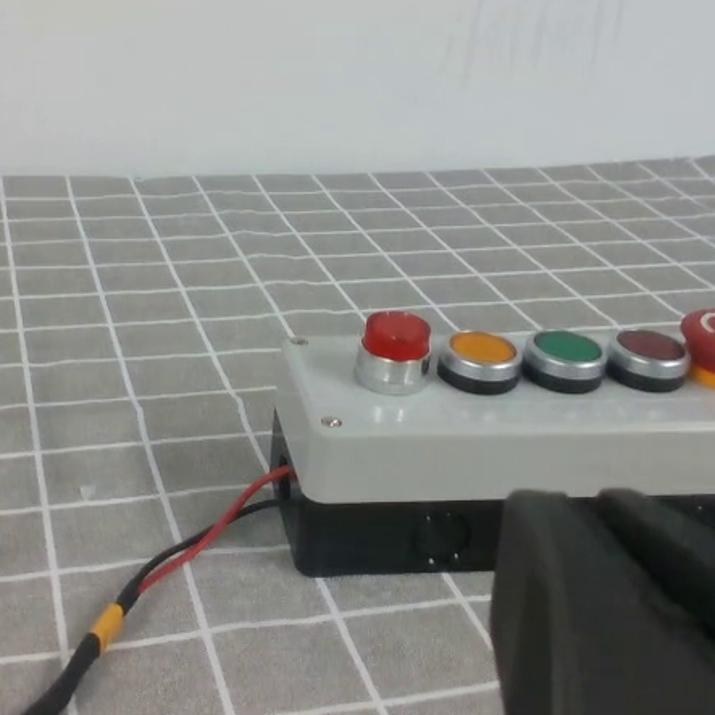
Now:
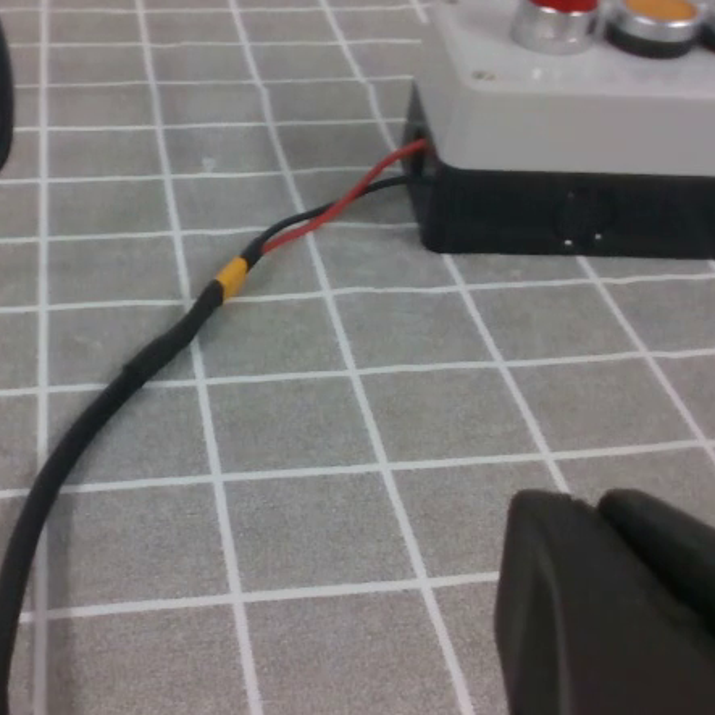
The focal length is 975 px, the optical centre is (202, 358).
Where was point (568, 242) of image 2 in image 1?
[431, 561]
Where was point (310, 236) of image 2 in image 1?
[187, 566]
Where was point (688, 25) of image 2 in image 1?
[510, 365]
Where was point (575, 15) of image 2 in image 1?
[408, 362]
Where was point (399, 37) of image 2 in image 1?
[264, 346]
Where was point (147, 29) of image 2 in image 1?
[27, 348]
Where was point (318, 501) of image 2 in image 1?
out of view
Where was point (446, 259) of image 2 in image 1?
[319, 583]
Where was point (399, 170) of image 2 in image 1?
[268, 492]
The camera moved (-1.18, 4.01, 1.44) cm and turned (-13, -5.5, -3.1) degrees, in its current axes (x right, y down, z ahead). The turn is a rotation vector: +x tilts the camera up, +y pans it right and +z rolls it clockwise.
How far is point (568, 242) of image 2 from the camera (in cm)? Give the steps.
Match in image 1: (431, 561)
Lens distortion: small
Without the rotation = (431, 561) rotated by (13, 5.5, 3.1) degrees = (521, 354)
Parallax in y = 354 − 242 = 112 px
Pixels from centre = 354 − 358 = -4 px
Depth = (focal length × move down − pixels from centre × move ahead) ÷ parallax = (975 × 4.01 − (-4) × 1.44) ÷ 112 = (3909.75 − (-5.76)) ÷ 112 = 3915.51 ÷ 112 = 35.0 cm
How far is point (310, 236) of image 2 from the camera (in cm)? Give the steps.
Match in image 1: (187, 566)
Lens distortion: small
Without the rotation = (187, 566) rotated by (13, 5.5, 3.1) degrees = (275, 343)
Parallax in y = 343 − 236 = 107 px
Pixels from centre = 343 − 358 = -15 px
Depth = (focal length × move down − pixels from centre × move ahead) ÷ parallax = (975 × 4.01 − (-15) × 1.44) ÷ 107 = (3909.75 − (-21.6)) ÷ 107 = 3931.35 ÷ 107 = 36.7 cm
